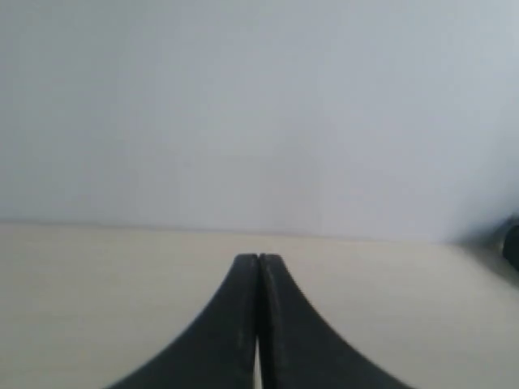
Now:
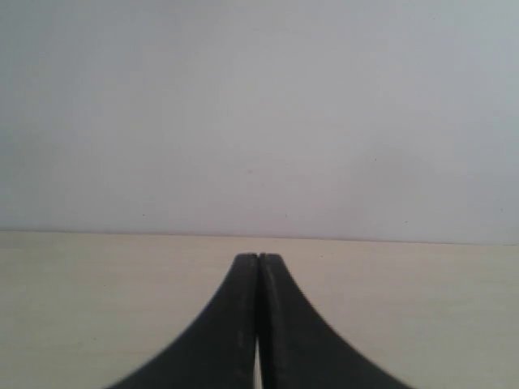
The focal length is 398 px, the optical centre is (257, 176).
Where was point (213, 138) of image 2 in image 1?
[150, 129]
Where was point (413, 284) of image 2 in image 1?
[336, 280]
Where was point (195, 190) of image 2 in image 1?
[129, 180]
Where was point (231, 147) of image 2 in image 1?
[169, 139]
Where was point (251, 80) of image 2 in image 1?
[193, 73]
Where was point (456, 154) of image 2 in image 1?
[388, 156]
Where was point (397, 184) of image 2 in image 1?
[331, 181]
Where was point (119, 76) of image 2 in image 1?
[44, 58]
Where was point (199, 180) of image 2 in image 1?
[133, 170]
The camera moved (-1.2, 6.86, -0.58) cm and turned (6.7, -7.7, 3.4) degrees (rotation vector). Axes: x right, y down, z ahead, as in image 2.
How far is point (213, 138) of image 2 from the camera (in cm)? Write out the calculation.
Match in image 1: (150, 129)
Lens distortion: small
With the camera's turn undone = (150, 129) rotated by (-6.7, 7.7, -3.4) degrees = (205, 181)
Parallax in y = 181 − 138 = 43 px
Pixels from centre = 181 − 176 = 5 px
Depth = (focal length × move down − pixels from centre × move ahead) / parallax = (398 × 6.86 − 5 × (-0.58)) / 43 = (2730.28 − (-2.9)) / 43 = 2733.18 / 43 = 63.6 cm
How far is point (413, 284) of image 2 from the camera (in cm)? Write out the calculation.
Match in image 1: (336, 280)
Lens distortion: small
With the camera's turn undone = (336, 280) rotated by (-6.7, 7.7, -3.4) degrees = (406, 330)
Parallax in y = 330 − 284 = 46 px
Pixels from centre = 330 − 176 = 154 px
Depth = (focal length × move down − pixels from centre × move ahead) / parallax = (398 × 6.86 − 154 × (-0.58)) / 46 = (2730.28 − (-89.32)) / 46 = 2819.6 / 46 = 61.3 cm
